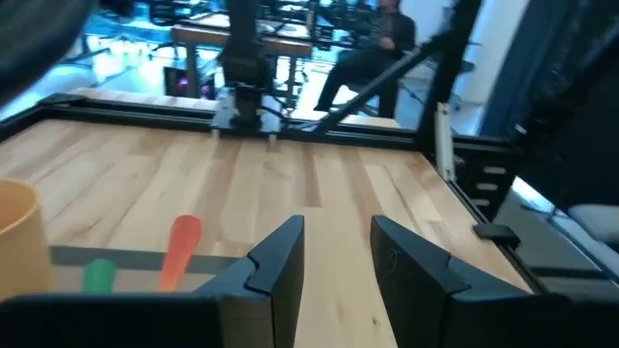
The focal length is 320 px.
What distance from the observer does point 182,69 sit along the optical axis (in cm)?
231.0

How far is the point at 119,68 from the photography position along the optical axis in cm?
361.2

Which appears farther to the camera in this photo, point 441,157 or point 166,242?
point 441,157

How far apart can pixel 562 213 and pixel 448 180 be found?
6.866 ft

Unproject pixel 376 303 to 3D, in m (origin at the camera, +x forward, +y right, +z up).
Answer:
(0.314, 0.067, -0.130)

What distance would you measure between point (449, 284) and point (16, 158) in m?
0.60

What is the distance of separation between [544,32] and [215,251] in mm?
2713

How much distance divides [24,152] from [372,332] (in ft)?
1.79

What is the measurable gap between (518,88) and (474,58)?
1333 mm

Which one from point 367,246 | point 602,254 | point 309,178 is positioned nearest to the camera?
point 367,246

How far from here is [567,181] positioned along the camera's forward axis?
79.33 inches

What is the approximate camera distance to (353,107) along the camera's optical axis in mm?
601

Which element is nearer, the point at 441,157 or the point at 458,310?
the point at 458,310

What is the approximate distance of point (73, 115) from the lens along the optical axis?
57.8 cm

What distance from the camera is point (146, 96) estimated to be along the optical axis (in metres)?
0.72

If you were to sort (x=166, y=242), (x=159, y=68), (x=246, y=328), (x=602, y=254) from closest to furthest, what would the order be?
1. (x=246, y=328)
2. (x=166, y=242)
3. (x=602, y=254)
4. (x=159, y=68)

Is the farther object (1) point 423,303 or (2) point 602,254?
(2) point 602,254

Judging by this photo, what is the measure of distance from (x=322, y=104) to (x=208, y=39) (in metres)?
0.83

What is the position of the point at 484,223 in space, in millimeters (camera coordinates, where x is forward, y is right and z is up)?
(457, 257, -73)

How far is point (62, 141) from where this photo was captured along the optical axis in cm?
51.0

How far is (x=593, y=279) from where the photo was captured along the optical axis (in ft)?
5.19

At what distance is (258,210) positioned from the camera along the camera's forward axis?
42.0 centimetres

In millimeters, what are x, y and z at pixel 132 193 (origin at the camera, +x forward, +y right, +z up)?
(418, -236, -26)
